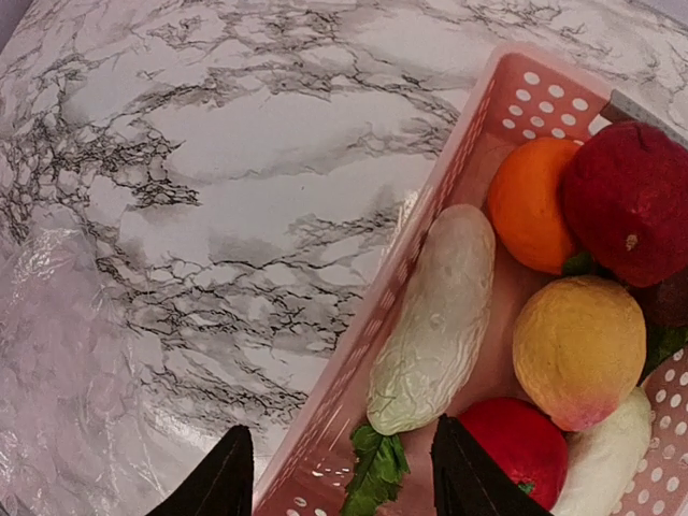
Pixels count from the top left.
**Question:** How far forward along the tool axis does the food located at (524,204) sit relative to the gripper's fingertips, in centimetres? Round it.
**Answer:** 9

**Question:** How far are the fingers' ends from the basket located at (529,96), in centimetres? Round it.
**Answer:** 19

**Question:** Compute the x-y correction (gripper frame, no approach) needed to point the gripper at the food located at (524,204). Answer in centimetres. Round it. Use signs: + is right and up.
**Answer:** [9, 4]

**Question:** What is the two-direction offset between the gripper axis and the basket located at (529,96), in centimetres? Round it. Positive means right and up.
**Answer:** [11, 9]

